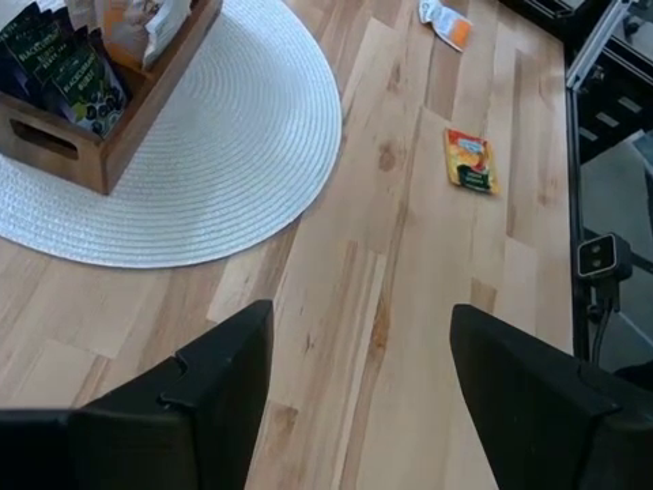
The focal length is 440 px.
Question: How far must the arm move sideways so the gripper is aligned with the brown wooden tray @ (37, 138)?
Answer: Roughly 8.0 inches left for the brown wooden tray.

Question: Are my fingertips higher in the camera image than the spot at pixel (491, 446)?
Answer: Yes.

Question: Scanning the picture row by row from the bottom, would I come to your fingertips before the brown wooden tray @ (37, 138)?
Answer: Yes.

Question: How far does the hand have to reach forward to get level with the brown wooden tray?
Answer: 7.7 inches from the fingertips.

